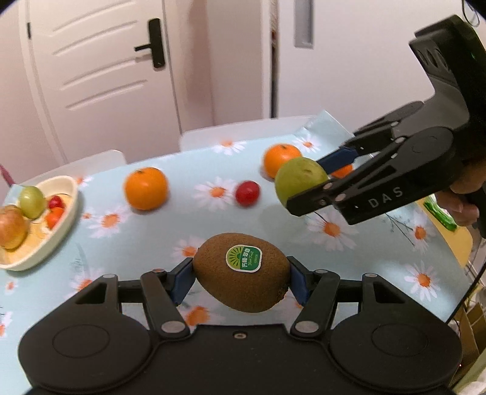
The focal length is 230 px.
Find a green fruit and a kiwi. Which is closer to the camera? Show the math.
Green fruit: pixel (299, 174), depth ≈ 18.5 cm
Kiwi: pixel (243, 291), depth ≈ 11.7 cm
Compare the depths: 11.7 < 18.5
Answer: kiwi
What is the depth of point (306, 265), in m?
0.21
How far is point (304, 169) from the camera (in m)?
0.19
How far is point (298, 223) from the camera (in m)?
0.26
